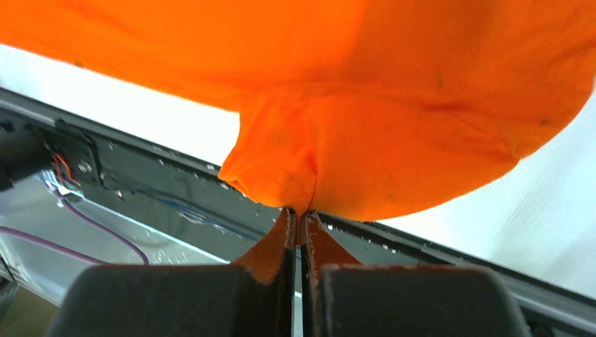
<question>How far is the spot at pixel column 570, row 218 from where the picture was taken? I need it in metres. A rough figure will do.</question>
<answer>About 0.23 m from the camera.</answer>
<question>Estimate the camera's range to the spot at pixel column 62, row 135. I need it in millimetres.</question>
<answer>I'd estimate 385 mm.</answer>
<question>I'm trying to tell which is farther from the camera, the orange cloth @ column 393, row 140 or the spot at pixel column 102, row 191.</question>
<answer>The spot at pixel column 102, row 191 is more distant.</answer>
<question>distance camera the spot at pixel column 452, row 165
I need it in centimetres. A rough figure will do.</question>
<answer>20 cm.</answer>
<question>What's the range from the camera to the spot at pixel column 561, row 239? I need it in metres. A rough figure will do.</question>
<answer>It's about 0.24 m away.</answer>
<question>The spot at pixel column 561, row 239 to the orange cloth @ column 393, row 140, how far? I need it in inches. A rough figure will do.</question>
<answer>Roughly 6 in in a straight line.</answer>
